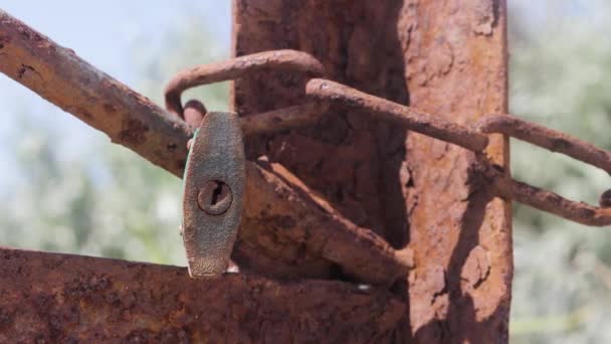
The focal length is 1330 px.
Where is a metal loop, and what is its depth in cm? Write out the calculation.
Position in the image: (239, 70)
Endpoints: (165, 91), (312, 56)
Span in pixels = √((312 - 165)² + (91 - 56)²) = 151 px
True span ≈ 3.6 cm
Distance = focal length × true span / span in pixels = 1330 × 3.6 / 151 = 31.7 cm
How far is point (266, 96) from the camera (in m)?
0.347
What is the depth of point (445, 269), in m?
0.339
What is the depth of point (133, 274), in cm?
29.9
